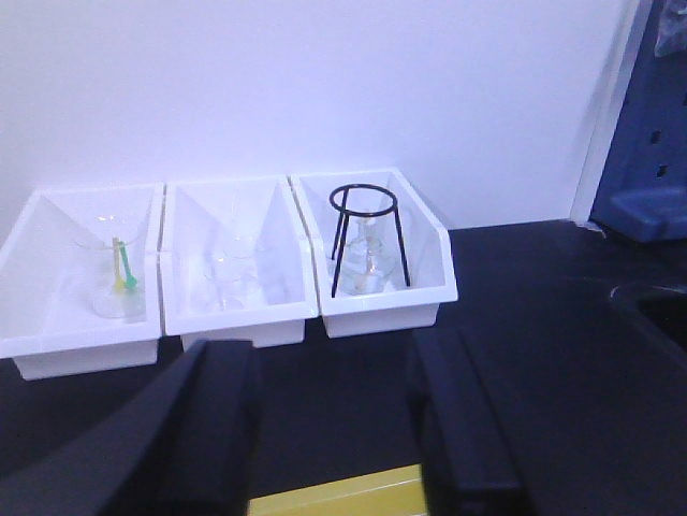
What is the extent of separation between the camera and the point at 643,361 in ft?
1.918

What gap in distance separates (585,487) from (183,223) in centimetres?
63.1

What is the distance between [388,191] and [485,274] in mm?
194

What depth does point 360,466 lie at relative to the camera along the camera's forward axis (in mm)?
461

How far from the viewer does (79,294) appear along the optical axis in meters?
0.633

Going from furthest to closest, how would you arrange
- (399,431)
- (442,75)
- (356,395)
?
(442,75)
(356,395)
(399,431)

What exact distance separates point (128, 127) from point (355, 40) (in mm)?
295

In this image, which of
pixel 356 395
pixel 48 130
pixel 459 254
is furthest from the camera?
pixel 459 254

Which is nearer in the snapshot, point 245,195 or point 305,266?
point 305,266

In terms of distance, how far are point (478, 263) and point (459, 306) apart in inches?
4.27

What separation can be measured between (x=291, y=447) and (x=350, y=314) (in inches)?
6.18

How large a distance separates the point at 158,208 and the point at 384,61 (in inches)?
13.09

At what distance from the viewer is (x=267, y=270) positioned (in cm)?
68.4

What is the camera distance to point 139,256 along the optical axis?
0.595 m

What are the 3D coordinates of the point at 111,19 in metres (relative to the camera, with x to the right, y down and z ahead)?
(-0.240, -0.233, 0.578)

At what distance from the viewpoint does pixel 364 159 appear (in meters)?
0.736

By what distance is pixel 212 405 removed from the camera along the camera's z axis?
0.300 ft

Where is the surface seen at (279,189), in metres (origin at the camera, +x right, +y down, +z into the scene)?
(-0.069, -0.060, 0.691)

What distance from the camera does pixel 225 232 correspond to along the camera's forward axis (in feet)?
2.368

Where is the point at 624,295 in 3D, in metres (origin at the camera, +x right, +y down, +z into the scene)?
(0.377, 0.077, 0.693)

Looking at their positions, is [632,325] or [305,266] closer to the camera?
[305,266]

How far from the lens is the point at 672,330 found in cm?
63.5

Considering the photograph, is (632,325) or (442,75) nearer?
(632,325)
